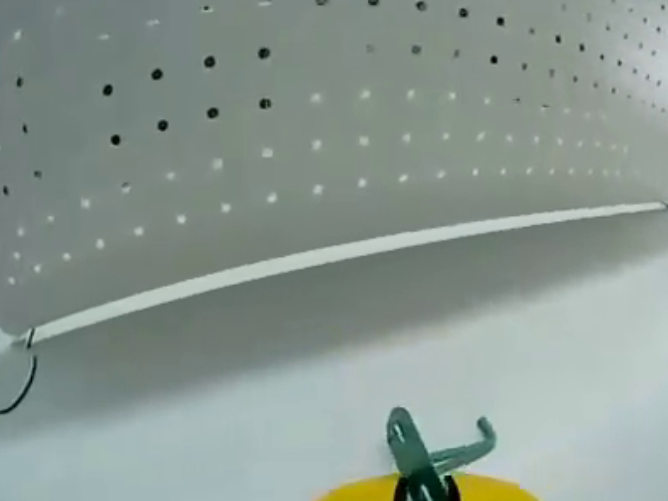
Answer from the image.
### When you look at this photo, can you tell me which of the two, point x=278, y=469 or the white perforated panel at x=345, y=77, is positioned farther away from the camera that took it?
[A] point x=278, y=469
[B] the white perforated panel at x=345, y=77
B

### When you look at this photo, can you tell me which of the two, point x=431, y=36 or point x=322, y=435, is positioned farther away from the camera that took it?
[A] point x=322, y=435
[B] point x=431, y=36
B

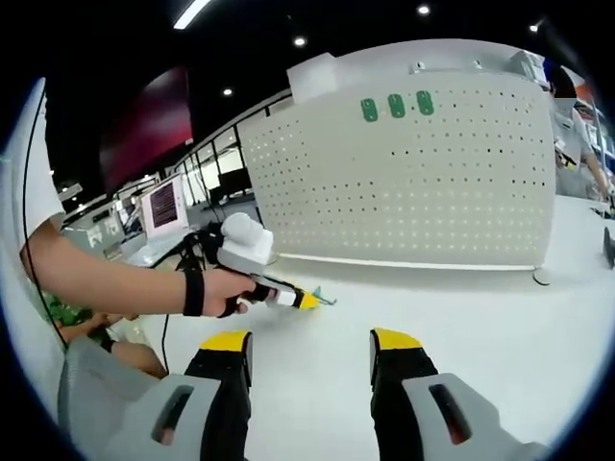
### When you look at this photo, can you tell me which of the two, the pegboard at x=413, y=182 or point x=367, y=239, is positioned farther away from the camera that took it?
[A] the pegboard at x=413, y=182
[B] point x=367, y=239
B

### When you look at this photo, can you tell me which of the two, the hook at x=323, y=301 or point x=263, y=222, is positioned farther away from the camera that took it?
[A] the hook at x=323, y=301
[B] point x=263, y=222
B

